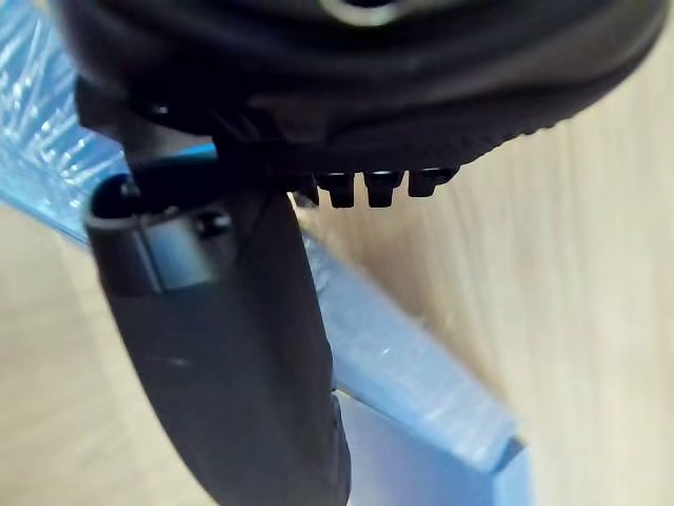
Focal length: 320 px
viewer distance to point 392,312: 16.3 cm
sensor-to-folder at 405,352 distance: 16.3 cm
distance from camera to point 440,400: 16.4 cm
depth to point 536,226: 17.2 cm
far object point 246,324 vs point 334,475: point 334,475
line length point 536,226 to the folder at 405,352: 9.8 cm
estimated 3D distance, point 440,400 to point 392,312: 5.2 cm
